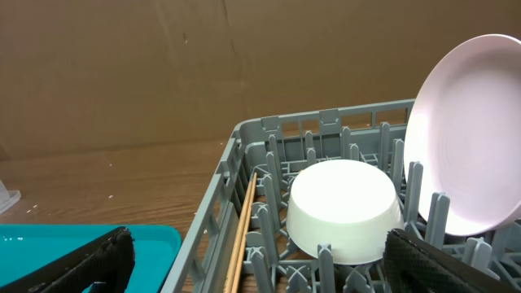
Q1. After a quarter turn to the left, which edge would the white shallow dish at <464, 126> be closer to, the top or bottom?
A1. Top

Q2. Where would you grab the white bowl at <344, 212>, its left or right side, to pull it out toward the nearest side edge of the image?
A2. Right

